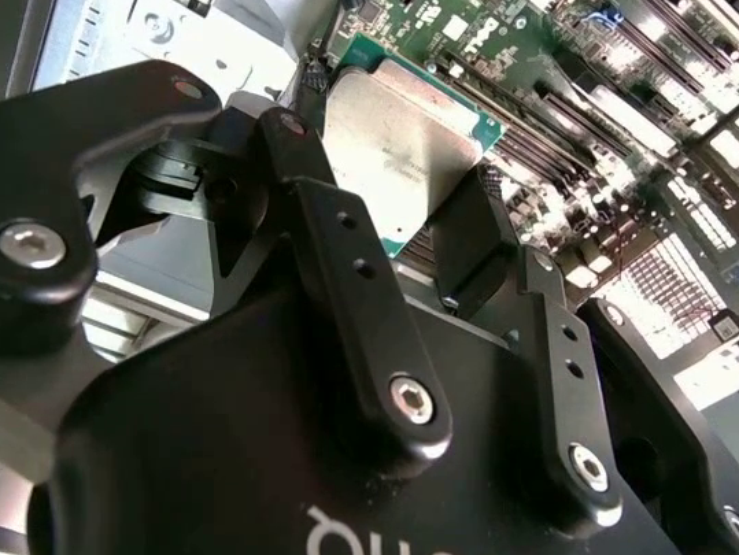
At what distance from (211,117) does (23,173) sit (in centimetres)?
4.2

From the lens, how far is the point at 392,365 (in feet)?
0.24

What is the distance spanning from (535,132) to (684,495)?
0.33 m

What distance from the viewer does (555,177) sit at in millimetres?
425

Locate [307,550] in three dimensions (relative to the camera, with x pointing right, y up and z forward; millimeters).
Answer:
(-7, -29, 58)

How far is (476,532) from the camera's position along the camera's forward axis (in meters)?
0.07

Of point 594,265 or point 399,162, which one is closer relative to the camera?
point 399,162

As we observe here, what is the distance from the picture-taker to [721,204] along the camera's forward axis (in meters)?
0.37

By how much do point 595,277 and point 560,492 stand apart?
0.43 m

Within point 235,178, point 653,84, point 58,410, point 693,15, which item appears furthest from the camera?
point 653,84

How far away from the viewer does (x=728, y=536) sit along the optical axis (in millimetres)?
91

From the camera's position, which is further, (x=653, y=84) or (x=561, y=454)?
(x=653, y=84)

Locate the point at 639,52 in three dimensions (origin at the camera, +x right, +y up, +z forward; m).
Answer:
(0.181, 0.151, 0.361)

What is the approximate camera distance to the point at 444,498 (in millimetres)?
71

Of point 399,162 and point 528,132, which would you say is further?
point 528,132

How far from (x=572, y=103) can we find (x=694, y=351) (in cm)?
18.8

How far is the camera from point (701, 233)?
0.38m

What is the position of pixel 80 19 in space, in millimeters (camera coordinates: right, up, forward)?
(-110, 98, 198)

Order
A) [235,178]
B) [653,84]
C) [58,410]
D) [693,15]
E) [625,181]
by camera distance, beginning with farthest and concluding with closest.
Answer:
[625,181]
[653,84]
[693,15]
[235,178]
[58,410]

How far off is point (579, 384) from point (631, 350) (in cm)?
3.6

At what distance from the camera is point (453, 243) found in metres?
0.15

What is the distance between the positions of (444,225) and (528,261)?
1.29 inches

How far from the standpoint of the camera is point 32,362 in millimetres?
65
